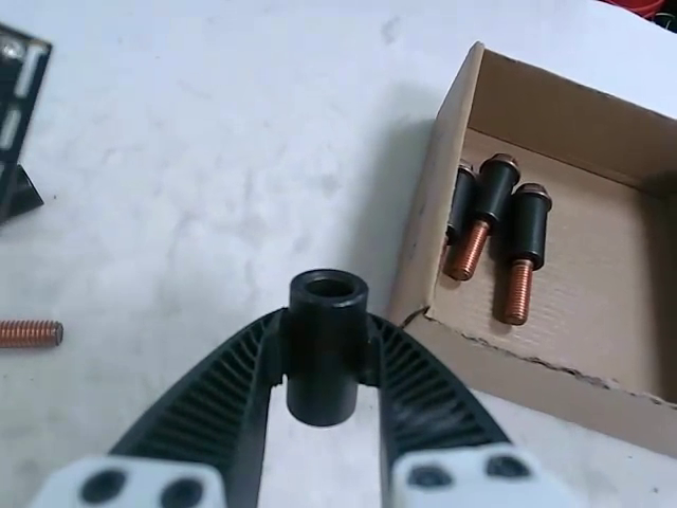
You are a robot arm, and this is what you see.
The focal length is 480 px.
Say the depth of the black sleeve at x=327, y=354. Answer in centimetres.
Roughly 12.1 centimetres from the viewpoint.

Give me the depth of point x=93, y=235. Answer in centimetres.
Roughly 19.8 centimetres from the viewpoint.

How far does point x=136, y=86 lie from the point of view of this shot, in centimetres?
The camera is 24.3 centimetres from point x=136, y=86.

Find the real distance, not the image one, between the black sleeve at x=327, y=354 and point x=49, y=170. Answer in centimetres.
About 16.5 centimetres, straight-line.

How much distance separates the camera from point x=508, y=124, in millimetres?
257 millimetres or so.

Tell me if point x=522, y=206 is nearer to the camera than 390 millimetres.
Yes.

